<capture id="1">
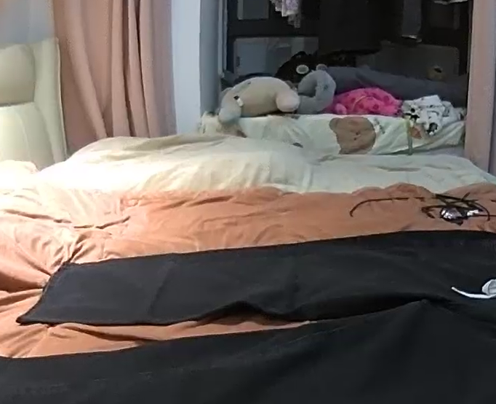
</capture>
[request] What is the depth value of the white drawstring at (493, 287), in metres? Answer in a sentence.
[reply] I'd say 0.57 m.
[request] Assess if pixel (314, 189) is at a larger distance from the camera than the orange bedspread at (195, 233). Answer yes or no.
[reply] Yes.
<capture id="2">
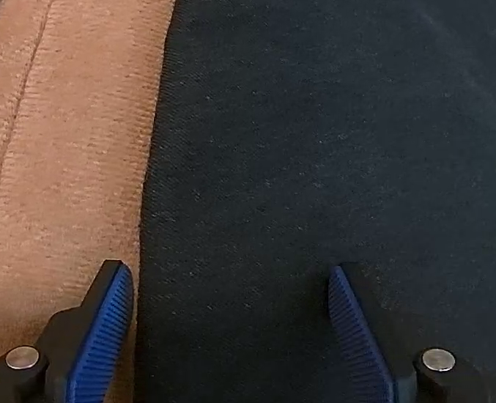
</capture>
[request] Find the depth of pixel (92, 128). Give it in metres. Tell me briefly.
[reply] Roughly 0.11 m.
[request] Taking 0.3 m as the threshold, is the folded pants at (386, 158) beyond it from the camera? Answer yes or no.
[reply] No.
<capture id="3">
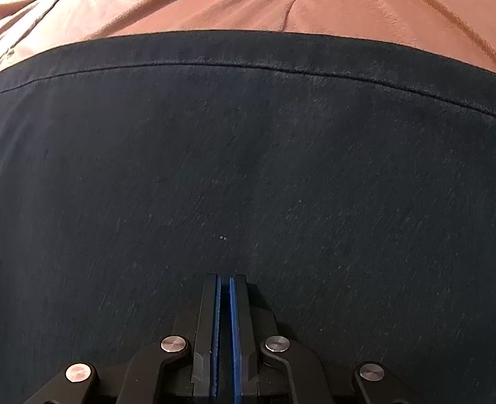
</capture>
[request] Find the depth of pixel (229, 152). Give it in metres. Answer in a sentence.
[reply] I'd say 0.14 m.
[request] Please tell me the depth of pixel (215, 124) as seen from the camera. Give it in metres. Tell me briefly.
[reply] Depth: 0.14 m.
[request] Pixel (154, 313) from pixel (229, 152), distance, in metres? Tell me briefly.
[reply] 0.08 m
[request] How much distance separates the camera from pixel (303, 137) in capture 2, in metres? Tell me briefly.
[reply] Depth: 0.13 m.
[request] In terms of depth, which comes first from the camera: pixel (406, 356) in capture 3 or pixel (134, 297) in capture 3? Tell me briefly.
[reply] Pixel (406, 356) in capture 3, by the look of it.
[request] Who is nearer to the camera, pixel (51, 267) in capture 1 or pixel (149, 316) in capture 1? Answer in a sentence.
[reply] I'd say pixel (149, 316) in capture 1.
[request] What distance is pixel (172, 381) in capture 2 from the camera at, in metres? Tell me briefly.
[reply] Close to 0.11 m.
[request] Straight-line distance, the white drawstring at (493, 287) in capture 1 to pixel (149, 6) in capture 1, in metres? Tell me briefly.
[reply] Straight line: 1.70 m.
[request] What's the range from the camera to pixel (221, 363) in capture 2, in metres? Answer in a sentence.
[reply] Pixel (221, 363) in capture 2 sits about 0.11 m away.
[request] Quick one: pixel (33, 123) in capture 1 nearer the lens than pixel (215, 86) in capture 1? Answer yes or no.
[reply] Yes.
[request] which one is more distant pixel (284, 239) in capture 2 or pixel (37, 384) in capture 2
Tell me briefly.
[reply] pixel (284, 239) in capture 2
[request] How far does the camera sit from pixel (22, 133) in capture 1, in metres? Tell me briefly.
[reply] About 1.58 m from the camera.
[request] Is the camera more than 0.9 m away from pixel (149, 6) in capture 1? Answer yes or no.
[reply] Yes.
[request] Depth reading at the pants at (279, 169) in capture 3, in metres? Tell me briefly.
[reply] Approximately 0.13 m.
